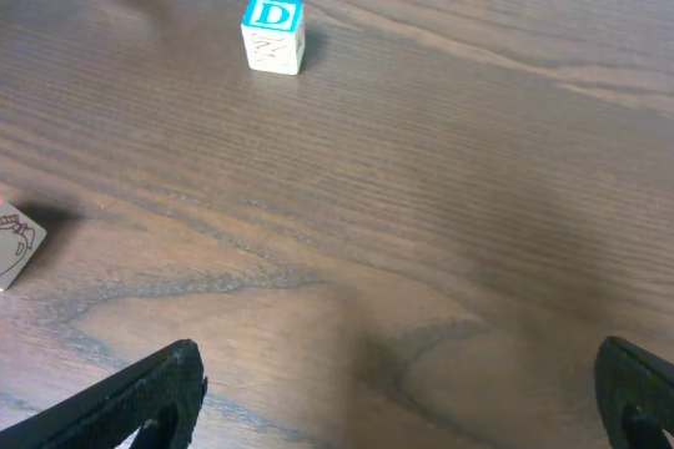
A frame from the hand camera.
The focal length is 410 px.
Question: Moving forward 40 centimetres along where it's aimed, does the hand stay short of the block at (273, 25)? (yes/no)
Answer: No.

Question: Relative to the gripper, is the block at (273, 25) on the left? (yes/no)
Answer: Yes.

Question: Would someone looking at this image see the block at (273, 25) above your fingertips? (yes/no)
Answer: Yes.

